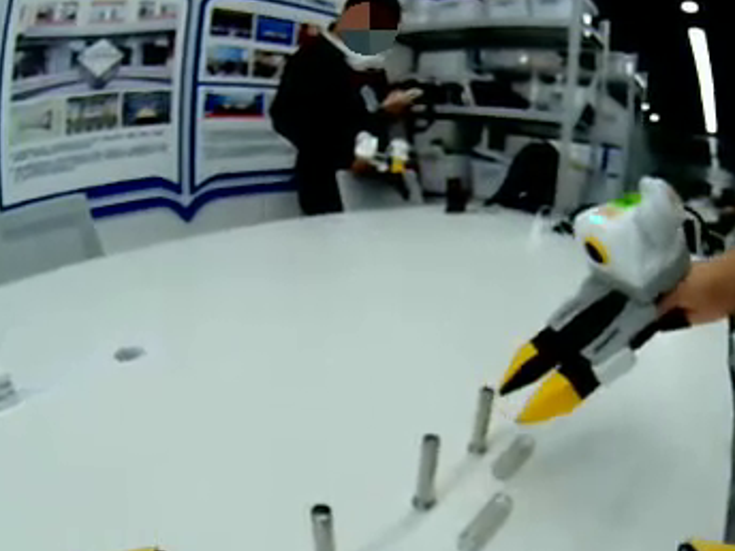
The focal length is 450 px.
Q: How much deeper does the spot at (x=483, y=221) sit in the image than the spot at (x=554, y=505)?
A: 1.24 m
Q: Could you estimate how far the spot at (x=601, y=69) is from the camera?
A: 2.39 m
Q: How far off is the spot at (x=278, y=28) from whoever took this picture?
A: 2.34 m
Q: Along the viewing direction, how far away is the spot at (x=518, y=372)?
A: 0.34 m
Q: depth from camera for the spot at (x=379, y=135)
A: 1.64 m
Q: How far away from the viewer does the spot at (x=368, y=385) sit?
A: 0.44 m
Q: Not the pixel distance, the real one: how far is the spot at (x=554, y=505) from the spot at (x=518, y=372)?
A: 0.11 m
